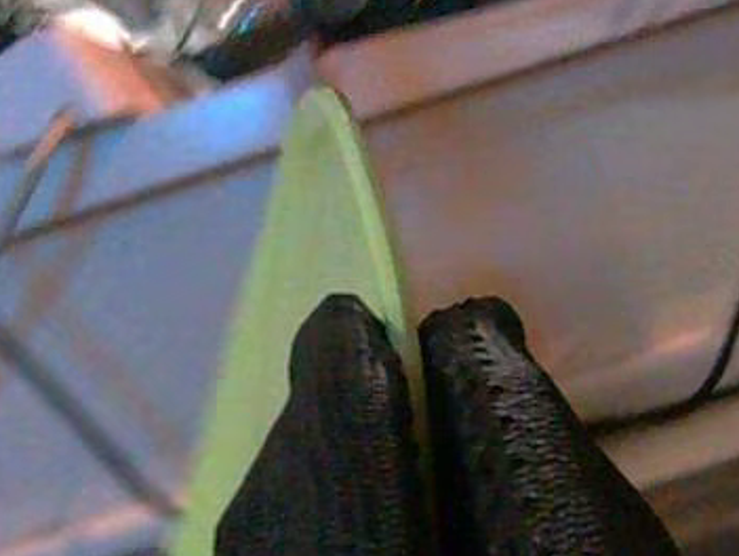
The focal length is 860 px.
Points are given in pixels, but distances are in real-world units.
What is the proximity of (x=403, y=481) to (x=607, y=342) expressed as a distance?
0.390m

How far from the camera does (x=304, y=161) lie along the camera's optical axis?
182mm

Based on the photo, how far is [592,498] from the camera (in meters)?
0.066

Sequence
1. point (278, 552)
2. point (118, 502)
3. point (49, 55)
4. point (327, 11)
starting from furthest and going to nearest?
point (118, 502) > point (49, 55) > point (327, 11) > point (278, 552)

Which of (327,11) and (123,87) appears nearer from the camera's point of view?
(327,11)

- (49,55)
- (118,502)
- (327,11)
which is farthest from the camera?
(118,502)

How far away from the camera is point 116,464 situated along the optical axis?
0.438 meters

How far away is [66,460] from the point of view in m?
0.436

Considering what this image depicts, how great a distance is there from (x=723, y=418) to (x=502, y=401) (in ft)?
1.280

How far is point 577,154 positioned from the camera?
41.8 centimetres

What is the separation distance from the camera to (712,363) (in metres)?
0.436

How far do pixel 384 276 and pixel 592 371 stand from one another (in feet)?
1.212

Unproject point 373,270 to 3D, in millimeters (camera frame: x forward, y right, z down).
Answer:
(94, 0, -1)

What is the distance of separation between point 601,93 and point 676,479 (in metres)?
0.187

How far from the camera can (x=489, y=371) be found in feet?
0.255

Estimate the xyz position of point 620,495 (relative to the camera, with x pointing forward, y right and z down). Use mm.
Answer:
(67, 20, 17)

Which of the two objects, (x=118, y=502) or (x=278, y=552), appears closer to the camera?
(x=278, y=552)

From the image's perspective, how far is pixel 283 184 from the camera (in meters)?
0.197

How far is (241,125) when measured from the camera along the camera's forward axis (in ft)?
1.322

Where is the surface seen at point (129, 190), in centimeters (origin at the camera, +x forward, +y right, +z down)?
(40.7, -11.8, -4.3)

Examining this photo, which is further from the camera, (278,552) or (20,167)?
(20,167)

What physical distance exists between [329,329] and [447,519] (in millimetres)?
24

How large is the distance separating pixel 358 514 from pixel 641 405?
40.5 cm
